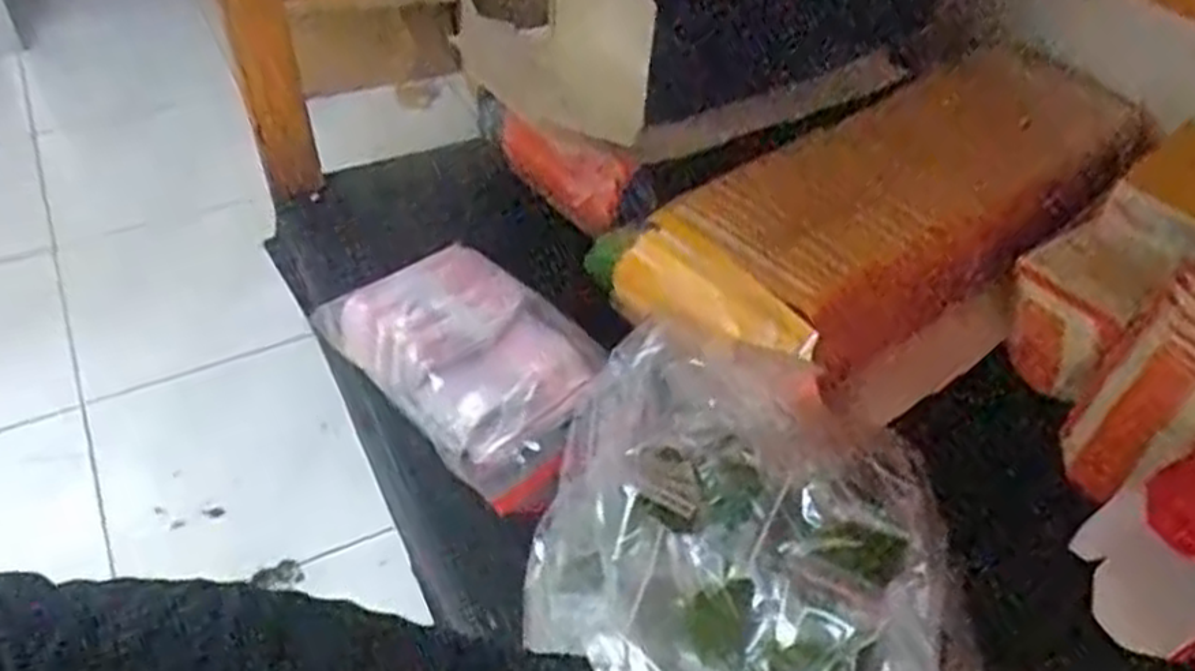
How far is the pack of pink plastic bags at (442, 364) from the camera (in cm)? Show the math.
Edge pixels: (337, 298), (545, 508)
True span ≈ 24.7 cm
Span in pixels = sqrt((545 - 337)^2 + (508 - 298)^2) = 296 px
Focal length ≈ 970 px
Depth = focal length * true span / span in pixels = 970 * 24.7 / 296 = 80.9 cm
